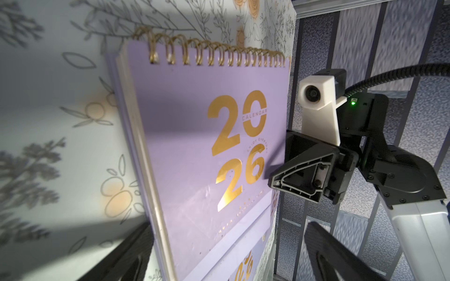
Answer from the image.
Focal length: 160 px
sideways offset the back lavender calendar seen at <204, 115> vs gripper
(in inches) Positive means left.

0.6

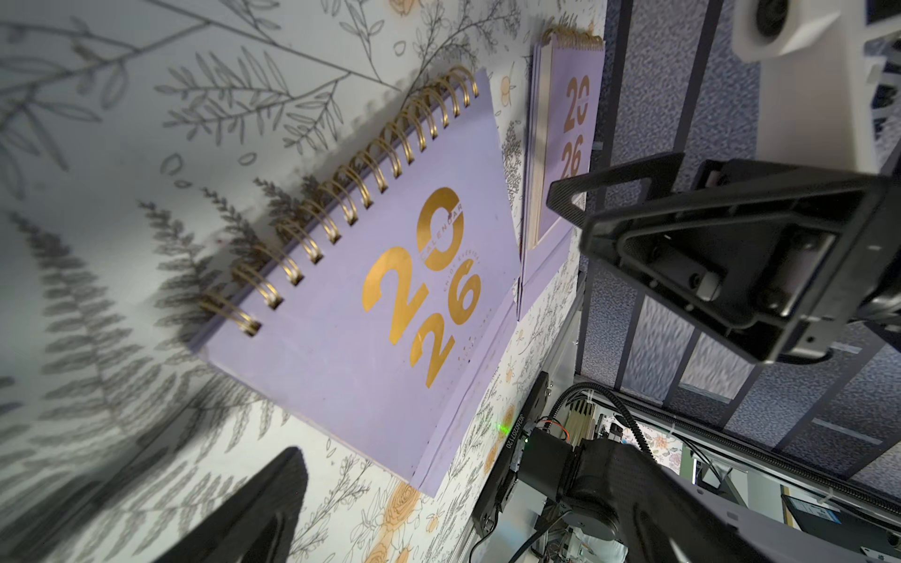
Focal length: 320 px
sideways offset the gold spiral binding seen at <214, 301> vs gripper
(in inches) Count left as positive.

2.7

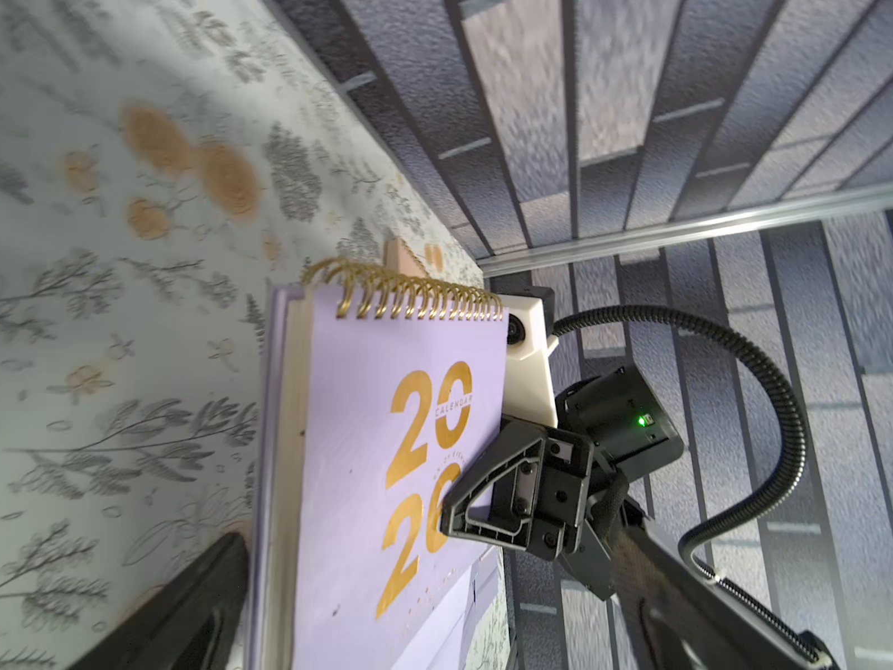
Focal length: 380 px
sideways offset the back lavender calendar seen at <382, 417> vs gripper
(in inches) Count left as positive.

0.6

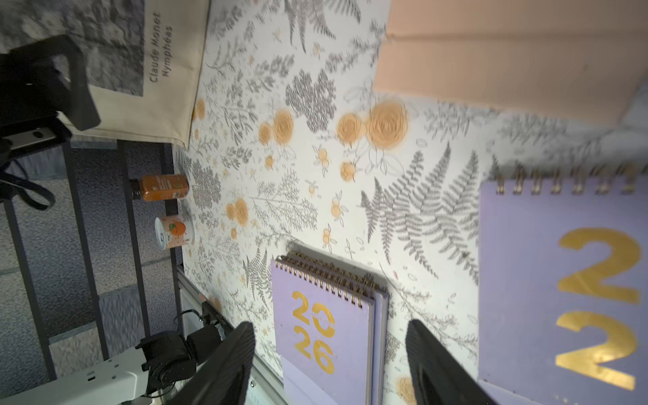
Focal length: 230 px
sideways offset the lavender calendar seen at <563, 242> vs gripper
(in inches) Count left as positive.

-5.2

